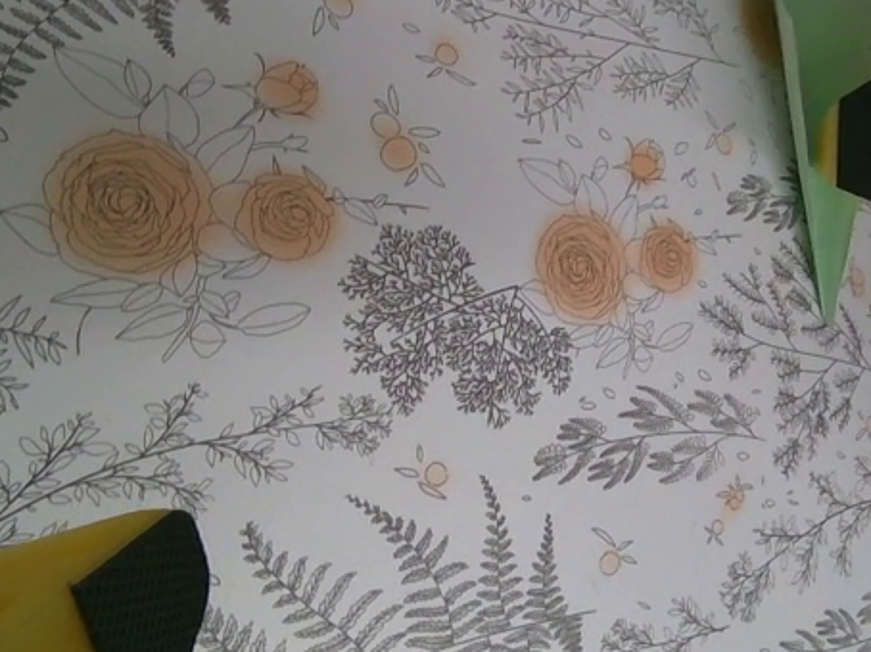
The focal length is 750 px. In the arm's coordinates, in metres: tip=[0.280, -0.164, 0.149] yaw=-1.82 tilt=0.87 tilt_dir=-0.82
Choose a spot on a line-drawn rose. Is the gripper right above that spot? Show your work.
Line-drawn rose: pixel (127, 198)
Spot straight below the gripper: (277, 496)
Gap right in the image ≈ -0.045 m
Gap up in the image ≈ 0.077 m
Image right, in the arm's axes = (cos(yaw), sin(yaw)) = (cos(-1.82), sin(-1.82)) = (-0.247, -0.969)
Image up, in the arm's axes = (-sin(yaw), cos(yaw)) = (0.969, -0.247)
Move = gap right × image right + gap up × image up = -0.045 × (-0.247, -0.969) + 0.077 × (0.969, -0.247) = (0.086, 0.025) m
Goal = tip + move = (0.280, -0.164) + (0.086, 0.025) = (0.366, -0.139) m
Length of the move = √(0.086² + 0.025²) = 0.090 m
Lined up (within 0.02 m)? 0.090 ≥ 0.02, so no
